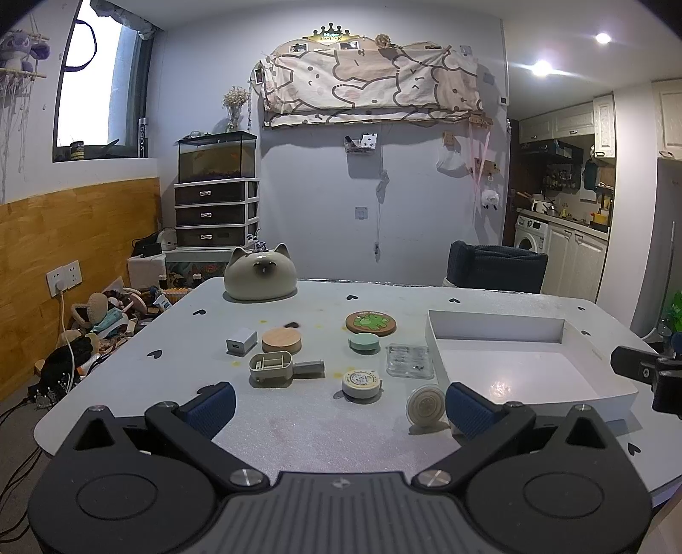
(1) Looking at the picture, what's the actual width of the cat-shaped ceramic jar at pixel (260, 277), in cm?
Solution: About 11 centimeters
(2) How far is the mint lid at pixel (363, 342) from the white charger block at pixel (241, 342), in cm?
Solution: About 20 centimeters
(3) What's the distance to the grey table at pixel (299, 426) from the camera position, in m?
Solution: About 0.36 meters
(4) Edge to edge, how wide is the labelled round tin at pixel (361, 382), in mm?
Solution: About 52 millimeters
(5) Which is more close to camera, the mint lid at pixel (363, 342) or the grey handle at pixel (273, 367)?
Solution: The grey handle
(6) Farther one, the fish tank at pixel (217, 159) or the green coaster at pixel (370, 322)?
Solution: The fish tank
